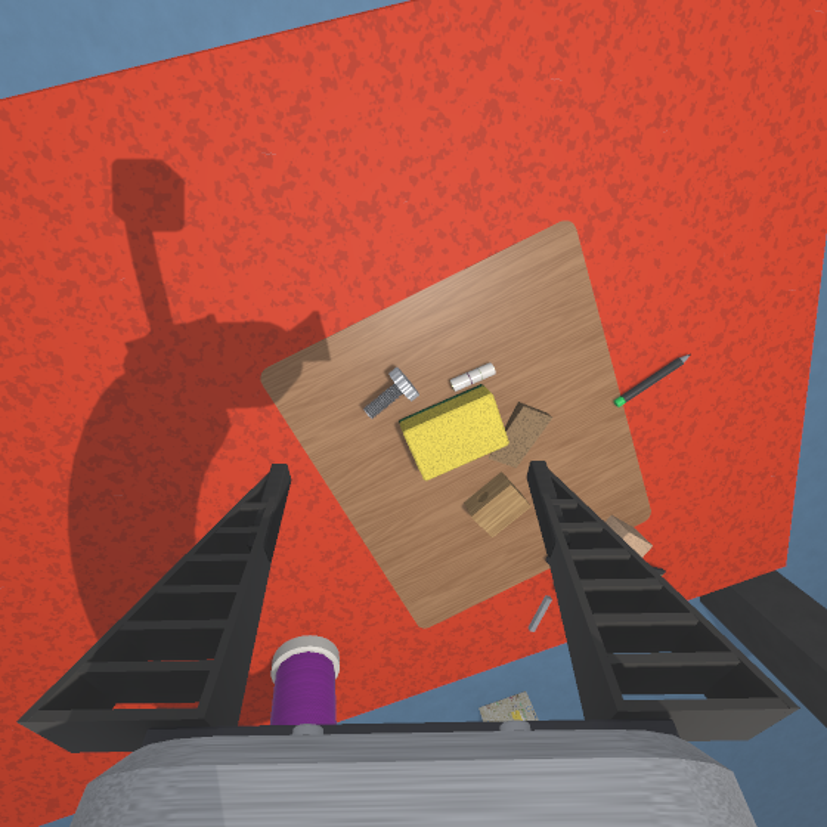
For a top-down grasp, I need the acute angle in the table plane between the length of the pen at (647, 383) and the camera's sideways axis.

Approximately 33°.

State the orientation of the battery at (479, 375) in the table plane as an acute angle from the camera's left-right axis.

Approximately 22°.

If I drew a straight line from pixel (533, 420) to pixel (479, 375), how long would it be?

Approximately 9.2 centimetres.

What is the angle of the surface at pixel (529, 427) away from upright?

Approximately 79°.

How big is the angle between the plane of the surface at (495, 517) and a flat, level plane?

Approximately 0°.

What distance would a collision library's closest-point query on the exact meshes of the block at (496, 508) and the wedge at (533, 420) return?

Approximately 1.1 centimetres.

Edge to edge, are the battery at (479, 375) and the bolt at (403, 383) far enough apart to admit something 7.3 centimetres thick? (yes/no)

No.

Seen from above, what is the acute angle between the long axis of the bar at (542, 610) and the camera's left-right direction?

Approximately 70°.

